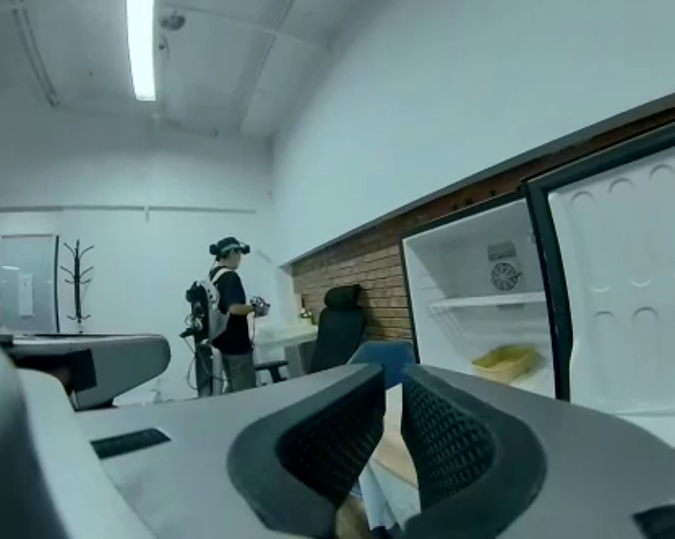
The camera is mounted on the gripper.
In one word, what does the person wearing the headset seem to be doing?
Teleoperating
depth of the yellow container located at (505, 362)
(Unit: cm) No need to be exact. Format: JSON
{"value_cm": 56}
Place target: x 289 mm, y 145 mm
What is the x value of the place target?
289 mm
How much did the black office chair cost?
I can't tell from the photo.
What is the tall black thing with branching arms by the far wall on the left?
It is a coat rack.
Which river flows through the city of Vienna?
The Danube
